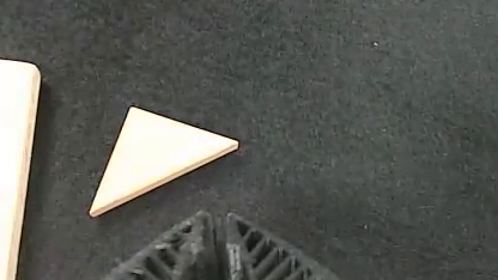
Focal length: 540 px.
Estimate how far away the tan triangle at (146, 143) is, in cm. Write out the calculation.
Real size ≈ 2.6 cm
Edges: (130, 108), (166, 183)
Size in the image = sqrt((166 - 130)^2 + (183 - 108)^2) = 83 px
Distance from the camera = focal length * real size / size in the image = 540 * 2.6 / 83 = 16.9 cm
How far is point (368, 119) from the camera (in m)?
0.189
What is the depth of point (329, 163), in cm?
18.2
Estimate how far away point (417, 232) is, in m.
0.182
